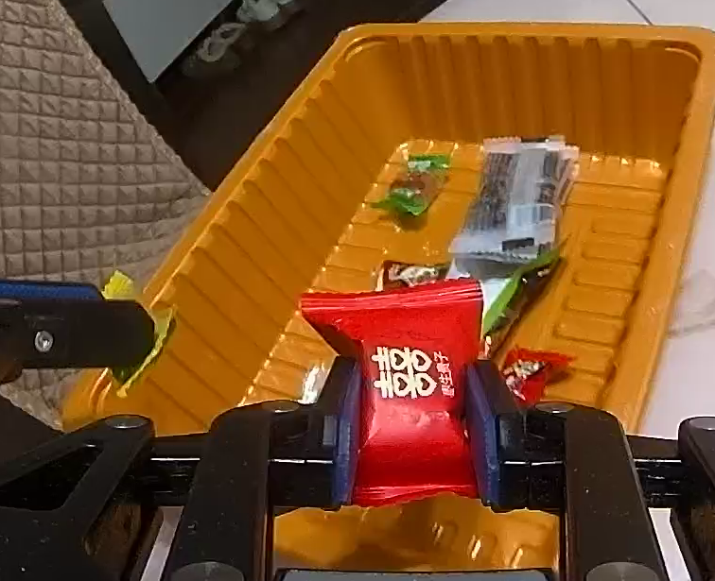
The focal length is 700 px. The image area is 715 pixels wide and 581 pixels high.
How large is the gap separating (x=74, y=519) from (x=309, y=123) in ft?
1.029

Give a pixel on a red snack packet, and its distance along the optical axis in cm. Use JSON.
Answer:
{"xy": [407, 385], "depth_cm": 14.1}

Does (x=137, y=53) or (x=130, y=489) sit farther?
(x=137, y=53)

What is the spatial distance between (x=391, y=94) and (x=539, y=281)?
15.4 centimetres

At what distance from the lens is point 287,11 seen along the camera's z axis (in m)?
2.235

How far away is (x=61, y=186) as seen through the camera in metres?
0.876

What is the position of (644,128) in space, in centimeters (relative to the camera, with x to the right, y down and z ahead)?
(14.3, -7.9, 32.5)

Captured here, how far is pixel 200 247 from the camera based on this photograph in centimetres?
31.8

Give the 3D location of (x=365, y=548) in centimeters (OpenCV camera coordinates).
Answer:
(0.2, 9.8, 25.6)

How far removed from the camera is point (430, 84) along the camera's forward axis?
1.243 ft

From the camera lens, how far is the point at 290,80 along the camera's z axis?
1974 millimetres

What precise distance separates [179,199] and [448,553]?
85.7 cm

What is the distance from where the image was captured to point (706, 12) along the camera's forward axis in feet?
1.304

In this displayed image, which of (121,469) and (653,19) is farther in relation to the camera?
(653,19)

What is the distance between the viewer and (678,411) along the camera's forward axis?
0.839ft

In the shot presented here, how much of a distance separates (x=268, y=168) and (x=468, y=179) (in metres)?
0.108

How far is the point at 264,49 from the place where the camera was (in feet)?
7.112

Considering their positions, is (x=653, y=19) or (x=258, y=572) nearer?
(x=258, y=572)
